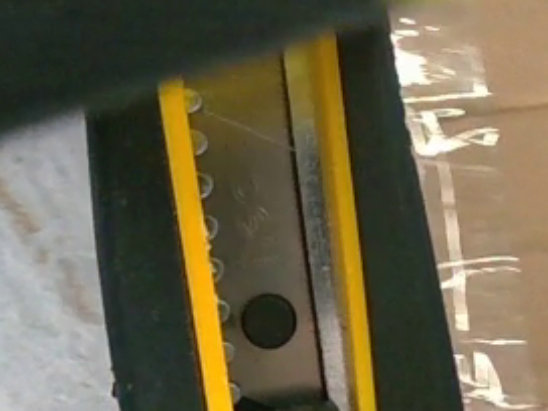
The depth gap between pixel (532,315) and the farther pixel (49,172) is 211 millimetres.
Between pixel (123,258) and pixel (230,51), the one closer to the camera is pixel (230,51).
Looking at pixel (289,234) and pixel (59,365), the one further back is pixel (59,365).
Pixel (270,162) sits 82 millimetres from the camera.
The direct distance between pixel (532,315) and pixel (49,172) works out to 267 millimetres.
